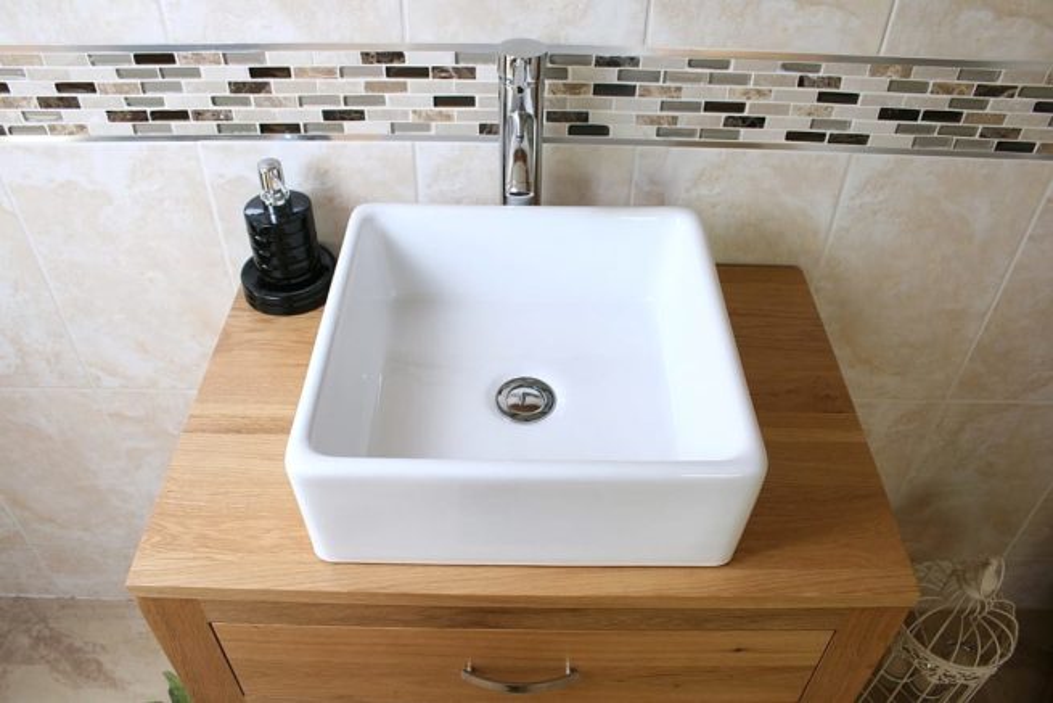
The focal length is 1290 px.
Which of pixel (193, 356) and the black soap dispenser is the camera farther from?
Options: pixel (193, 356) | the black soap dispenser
pixel (193, 356)
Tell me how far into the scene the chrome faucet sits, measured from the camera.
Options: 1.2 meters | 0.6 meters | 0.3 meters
1.2 meters
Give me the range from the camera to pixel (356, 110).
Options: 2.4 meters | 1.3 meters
1.3 meters
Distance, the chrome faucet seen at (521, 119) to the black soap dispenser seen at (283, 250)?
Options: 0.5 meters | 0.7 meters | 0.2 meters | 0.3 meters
0.3 meters
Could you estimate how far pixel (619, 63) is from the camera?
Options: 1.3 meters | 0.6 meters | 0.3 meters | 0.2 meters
1.3 meters
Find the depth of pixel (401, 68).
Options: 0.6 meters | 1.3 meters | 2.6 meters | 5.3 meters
1.3 meters
